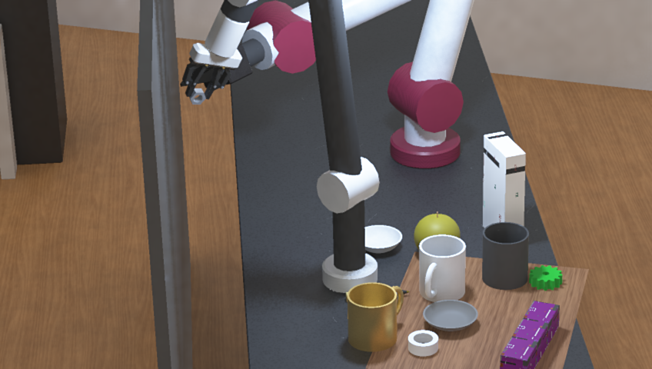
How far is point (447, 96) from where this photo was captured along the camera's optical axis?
371.1 cm

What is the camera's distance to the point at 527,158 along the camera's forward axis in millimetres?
5343

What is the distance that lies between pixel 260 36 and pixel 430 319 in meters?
0.66

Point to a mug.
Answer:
[505,255]

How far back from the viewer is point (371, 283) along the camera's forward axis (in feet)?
10.56

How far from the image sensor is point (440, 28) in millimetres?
3674

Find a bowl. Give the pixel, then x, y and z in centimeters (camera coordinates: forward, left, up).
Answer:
(381, 238), at (351.0, -9.9, -9.6)

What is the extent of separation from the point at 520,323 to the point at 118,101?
275.4 cm

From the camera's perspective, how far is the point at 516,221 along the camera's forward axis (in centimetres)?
345.7

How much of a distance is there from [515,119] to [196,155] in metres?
0.90

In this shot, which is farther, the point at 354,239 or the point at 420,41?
the point at 420,41

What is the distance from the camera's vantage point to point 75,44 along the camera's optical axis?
6104 millimetres

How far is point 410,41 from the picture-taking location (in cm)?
429.8

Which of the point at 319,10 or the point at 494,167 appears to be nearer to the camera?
the point at 319,10

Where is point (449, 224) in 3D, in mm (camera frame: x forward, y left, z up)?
(3420, -213, -68)

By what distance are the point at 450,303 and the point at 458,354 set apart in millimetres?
136

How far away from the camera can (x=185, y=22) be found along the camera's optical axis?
610.2 cm

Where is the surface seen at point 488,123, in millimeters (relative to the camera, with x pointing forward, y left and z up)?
(3926, -322, 121)

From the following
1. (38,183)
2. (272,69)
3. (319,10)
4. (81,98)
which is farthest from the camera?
(81,98)
